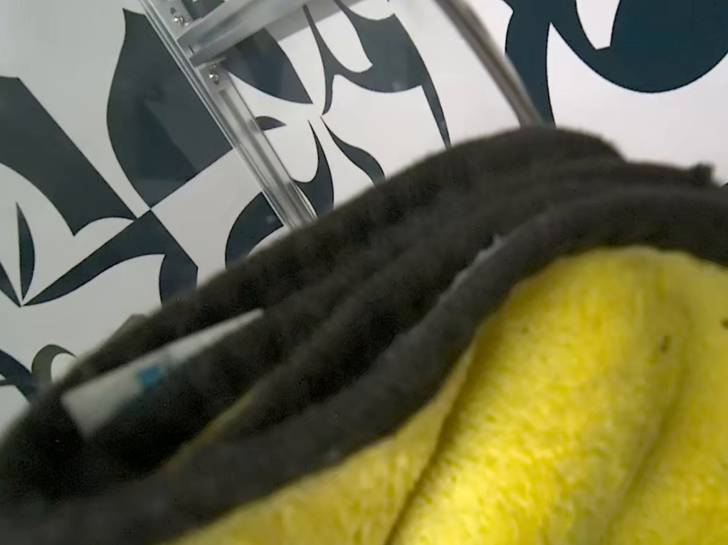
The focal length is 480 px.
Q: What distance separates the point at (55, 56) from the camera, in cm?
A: Approx. 60 cm
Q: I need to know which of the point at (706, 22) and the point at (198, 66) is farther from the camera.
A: The point at (198, 66)
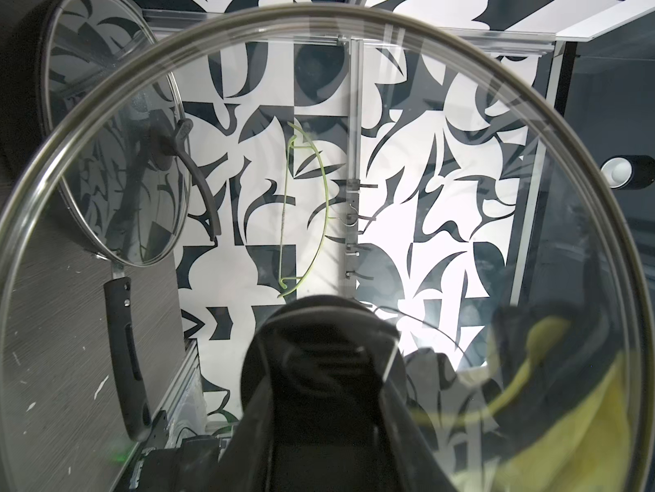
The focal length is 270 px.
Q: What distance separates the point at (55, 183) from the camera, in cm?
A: Approx. 11 cm
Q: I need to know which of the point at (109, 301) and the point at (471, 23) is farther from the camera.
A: The point at (471, 23)
